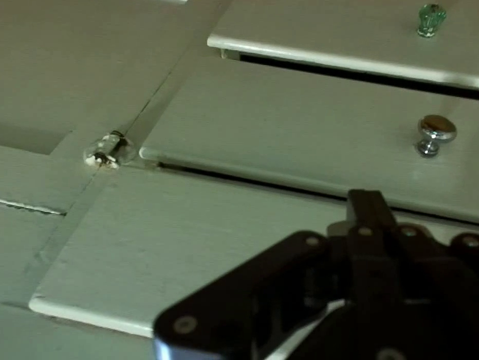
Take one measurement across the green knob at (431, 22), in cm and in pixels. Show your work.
Physical size ≈ 2.7 cm
Endpoints: (418, 13), (439, 27)
Size in the image = sqrt((439 - 418)^2 + (27 - 13)^2) = 25 px
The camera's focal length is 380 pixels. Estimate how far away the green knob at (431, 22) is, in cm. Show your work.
Distance = focal length * physical size / size in the image = 380 * 2.7 / 25 = 41.0 cm
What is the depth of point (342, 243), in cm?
12.9
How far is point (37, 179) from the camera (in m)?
0.290
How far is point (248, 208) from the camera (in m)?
0.267
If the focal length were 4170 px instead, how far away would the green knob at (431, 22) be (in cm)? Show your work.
Distance = focal length * physical size / size in the image = 4170 * 2.7 / 25 = 450.4 cm
